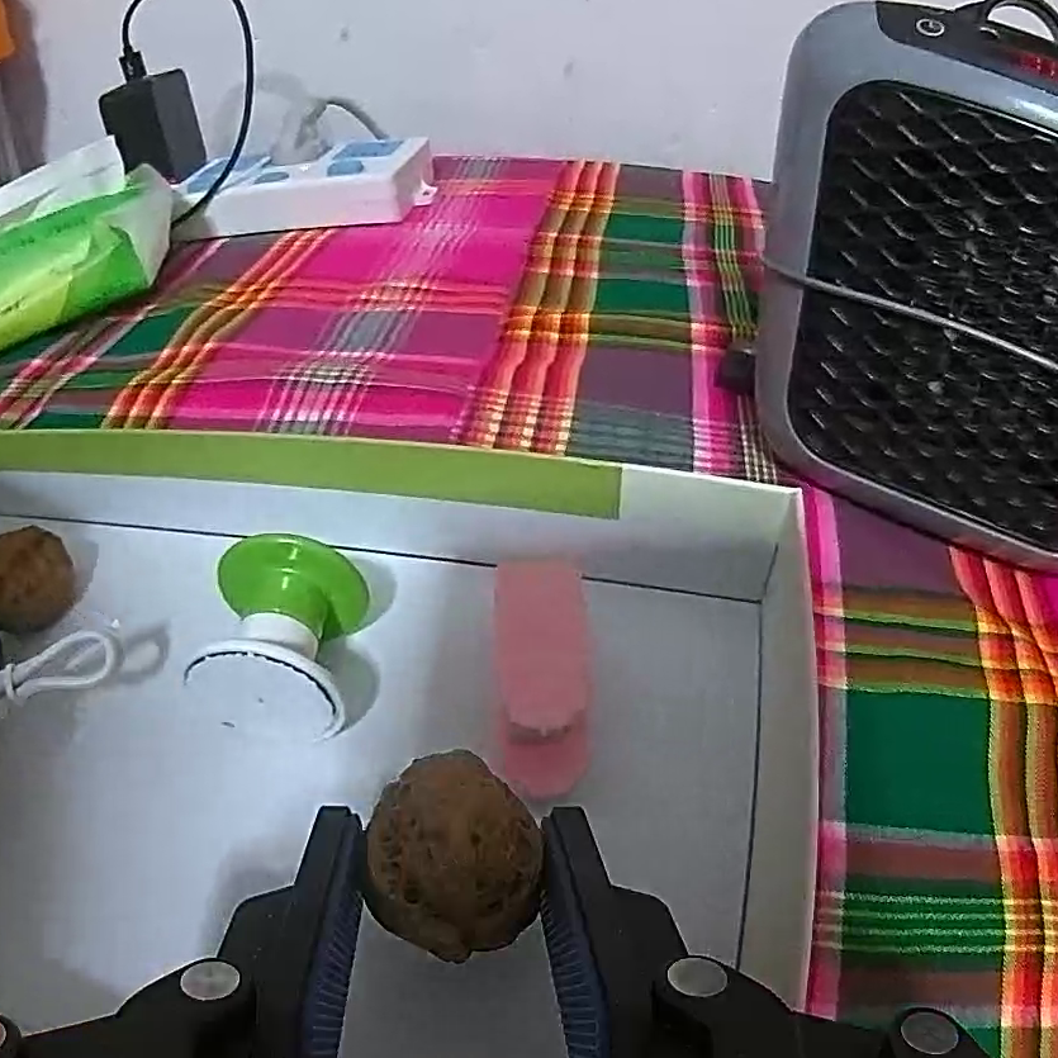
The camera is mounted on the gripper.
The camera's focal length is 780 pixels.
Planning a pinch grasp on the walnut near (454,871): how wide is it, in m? roughly 0.029 m
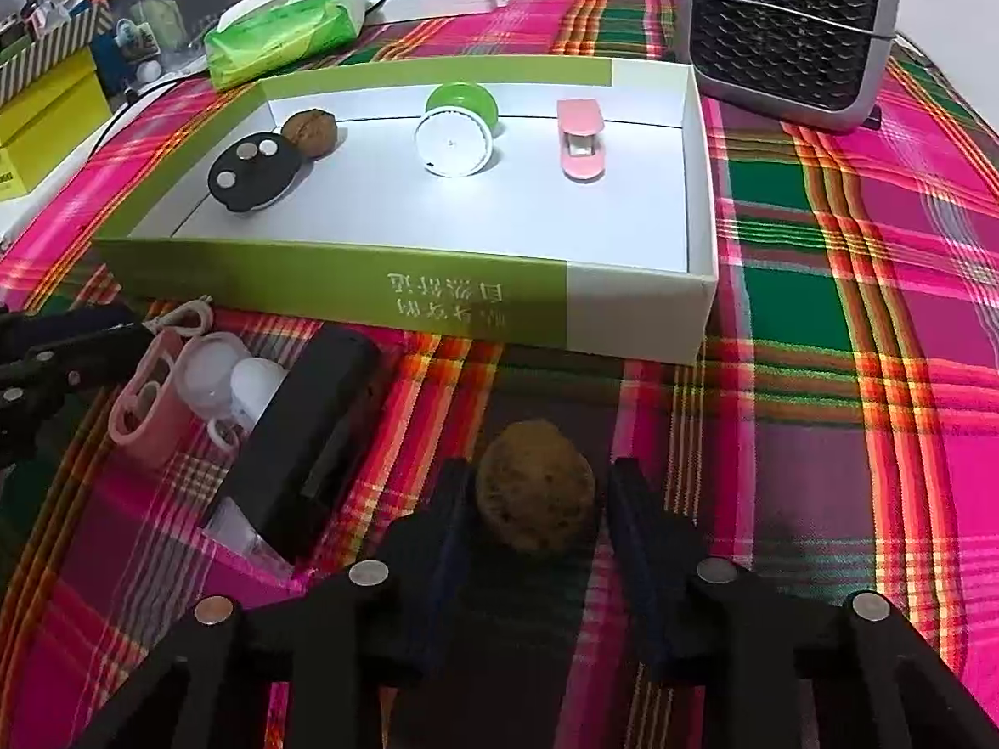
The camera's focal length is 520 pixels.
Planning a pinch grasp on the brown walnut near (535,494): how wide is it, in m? roughly 0.025 m
